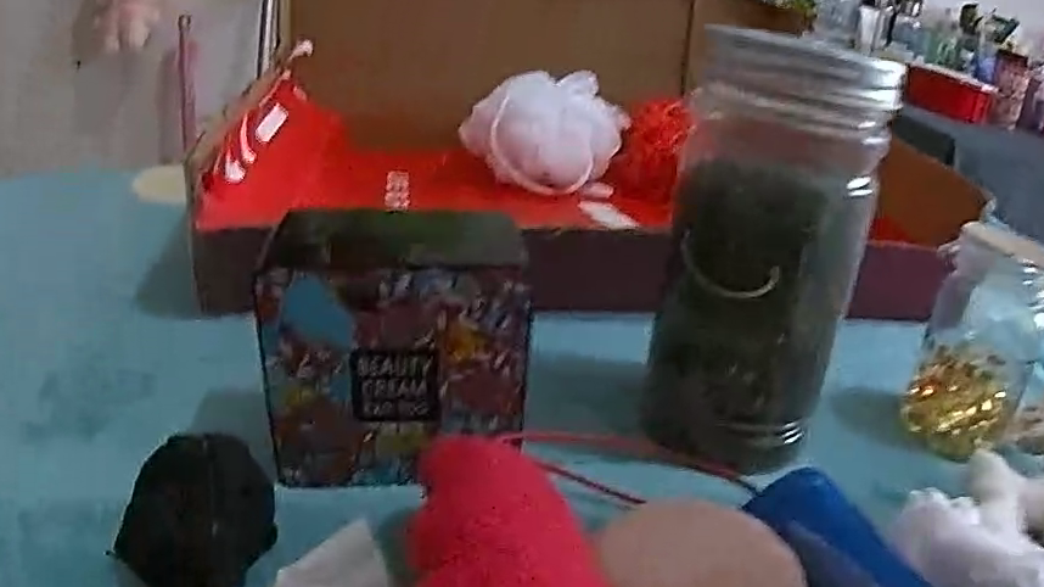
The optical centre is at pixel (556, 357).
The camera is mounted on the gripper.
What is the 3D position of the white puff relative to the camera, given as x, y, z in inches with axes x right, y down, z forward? [-0.4, -5.7, 15.9]
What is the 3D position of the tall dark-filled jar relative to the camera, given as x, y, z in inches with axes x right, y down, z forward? [2.1, -1.4, 7.4]
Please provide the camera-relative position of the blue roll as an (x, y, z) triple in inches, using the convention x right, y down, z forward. [2.7, 1.5, 7.0]
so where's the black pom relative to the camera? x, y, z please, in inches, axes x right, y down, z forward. [-3.0, 1.1, 5.5]
